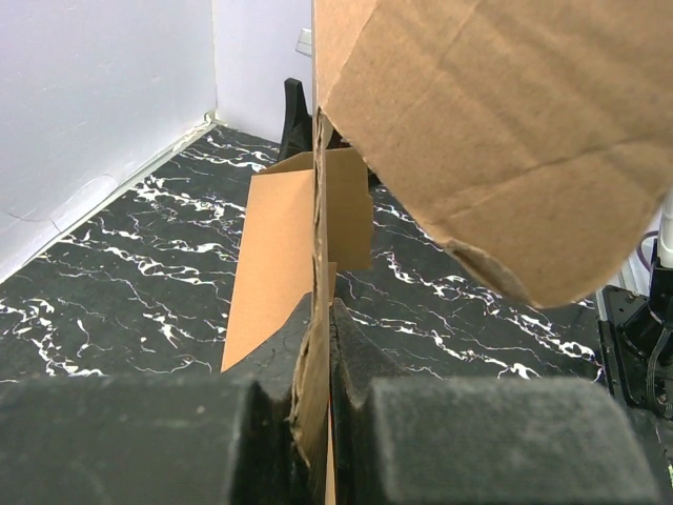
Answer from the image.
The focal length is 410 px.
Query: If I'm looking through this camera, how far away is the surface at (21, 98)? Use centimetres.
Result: That's 47.4 centimetres.
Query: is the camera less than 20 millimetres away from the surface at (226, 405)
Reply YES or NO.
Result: NO
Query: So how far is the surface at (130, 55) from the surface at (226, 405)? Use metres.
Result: roughly 0.717 metres
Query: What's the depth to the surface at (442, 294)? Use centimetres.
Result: 55.2 centimetres.
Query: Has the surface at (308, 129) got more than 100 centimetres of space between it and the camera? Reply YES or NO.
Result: NO
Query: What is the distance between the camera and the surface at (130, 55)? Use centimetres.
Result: It's about 61.1 centimetres away.
